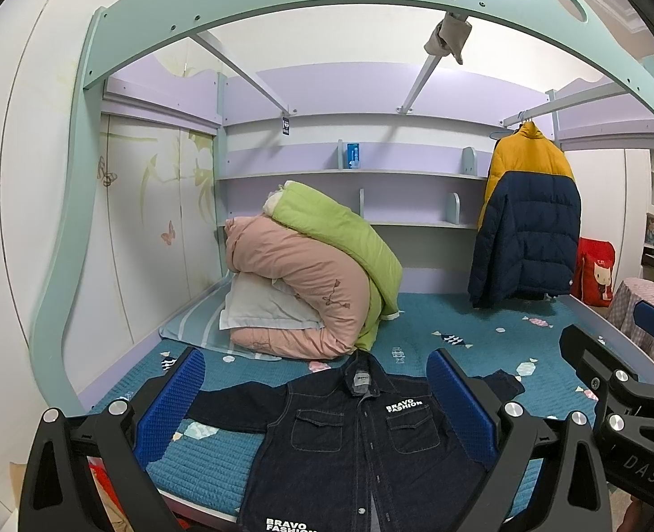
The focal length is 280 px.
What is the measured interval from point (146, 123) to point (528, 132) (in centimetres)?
153.4

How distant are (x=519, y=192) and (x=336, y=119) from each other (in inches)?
36.03

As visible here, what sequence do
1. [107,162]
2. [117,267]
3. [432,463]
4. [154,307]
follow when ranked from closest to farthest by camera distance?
1. [432,463]
2. [107,162]
3. [117,267]
4. [154,307]

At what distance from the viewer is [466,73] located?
3.419 feet

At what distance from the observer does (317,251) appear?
872 mm

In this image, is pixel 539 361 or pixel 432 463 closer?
pixel 432 463

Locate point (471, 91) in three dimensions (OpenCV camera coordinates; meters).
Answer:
(0.752, -0.899, 1.072)

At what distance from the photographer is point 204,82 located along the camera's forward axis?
103.2 cm

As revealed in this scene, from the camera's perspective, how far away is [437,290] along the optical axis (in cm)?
139.9

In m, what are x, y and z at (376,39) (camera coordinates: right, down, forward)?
(0.271, -1.181, 1.061)

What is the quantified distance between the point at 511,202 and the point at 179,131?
1393 millimetres

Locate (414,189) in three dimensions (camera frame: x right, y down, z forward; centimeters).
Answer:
(42.7, -37.1, 125.5)

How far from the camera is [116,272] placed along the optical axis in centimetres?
69.4

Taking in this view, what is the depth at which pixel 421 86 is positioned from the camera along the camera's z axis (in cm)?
80.5

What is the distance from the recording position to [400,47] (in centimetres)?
106.3

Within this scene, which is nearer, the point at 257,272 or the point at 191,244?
the point at 257,272

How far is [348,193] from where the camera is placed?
1.281m

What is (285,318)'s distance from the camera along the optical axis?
884 mm

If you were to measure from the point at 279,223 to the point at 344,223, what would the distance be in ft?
0.809

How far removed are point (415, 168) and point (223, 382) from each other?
122.7 centimetres

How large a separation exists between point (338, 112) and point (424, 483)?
1.440 metres

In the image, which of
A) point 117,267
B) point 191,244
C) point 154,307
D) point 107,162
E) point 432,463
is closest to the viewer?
point 432,463

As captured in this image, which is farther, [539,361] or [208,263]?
[208,263]
